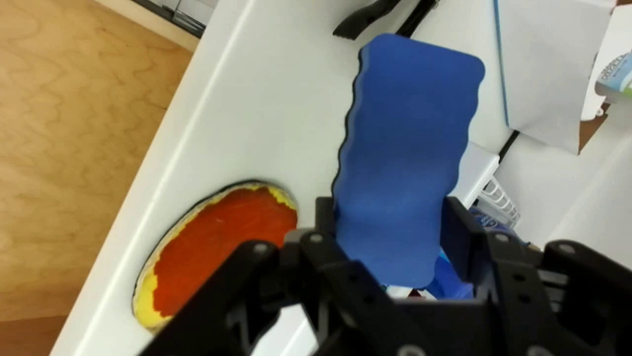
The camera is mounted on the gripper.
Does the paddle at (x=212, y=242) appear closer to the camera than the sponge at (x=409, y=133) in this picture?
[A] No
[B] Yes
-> A
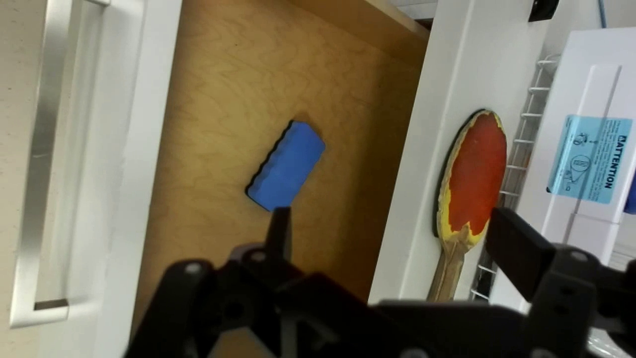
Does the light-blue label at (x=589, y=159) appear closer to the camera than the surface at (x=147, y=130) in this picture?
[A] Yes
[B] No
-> B
